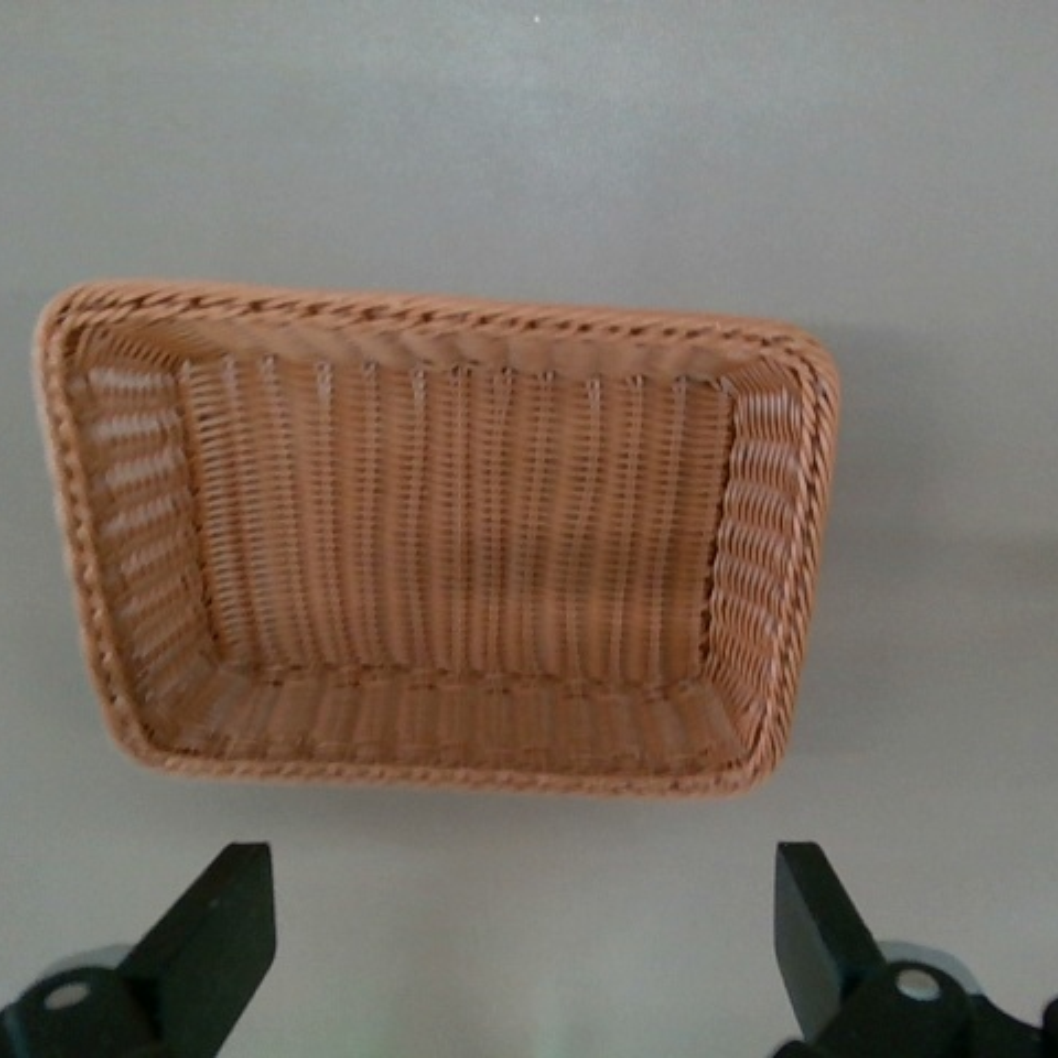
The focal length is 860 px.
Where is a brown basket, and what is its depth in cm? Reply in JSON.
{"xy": [433, 541], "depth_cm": 45.1}
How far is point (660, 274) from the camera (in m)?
0.410
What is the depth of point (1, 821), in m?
0.516
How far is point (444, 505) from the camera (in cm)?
44.4
